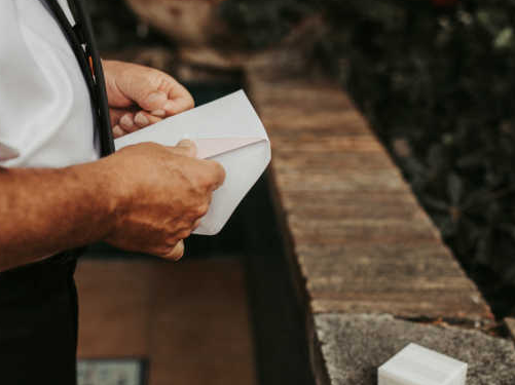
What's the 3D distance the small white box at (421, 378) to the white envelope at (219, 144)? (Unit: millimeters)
About 282 millimeters.
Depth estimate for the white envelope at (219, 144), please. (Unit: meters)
Looks like 0.786 meters.
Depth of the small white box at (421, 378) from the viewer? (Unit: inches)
It's 34.1 inches away.
